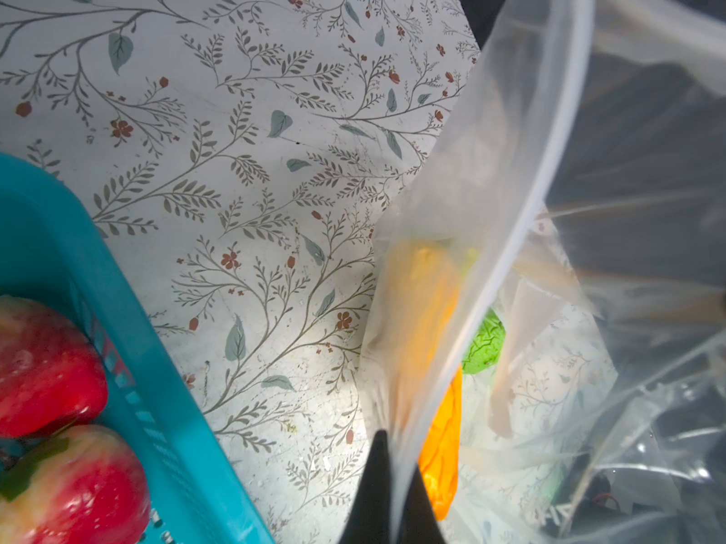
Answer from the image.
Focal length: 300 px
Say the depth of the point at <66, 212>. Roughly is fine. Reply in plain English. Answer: Along the camera's viewing axis, the point at <66, 212> is 13 cm out.
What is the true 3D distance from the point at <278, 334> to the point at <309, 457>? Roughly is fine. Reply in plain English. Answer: A straight line from the point at <278, 334> to the point at <309, 457> would be 10 cm long.
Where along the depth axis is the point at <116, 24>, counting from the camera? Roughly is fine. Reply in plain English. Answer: The distance from the camera to the point at <116, 24> is 25 cm.
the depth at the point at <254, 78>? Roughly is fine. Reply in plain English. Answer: From the lens, the point at <254, 78> is about 30 cm away.
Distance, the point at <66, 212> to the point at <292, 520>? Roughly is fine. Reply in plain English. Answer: The 3D distance between the point at <66, 212> and the point at <292, 520> comes to 23 cm.
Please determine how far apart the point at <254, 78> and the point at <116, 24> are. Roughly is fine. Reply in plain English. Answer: A string stretched from the point at <254, 78> to the point at <116, 24> would measure 10 cm.
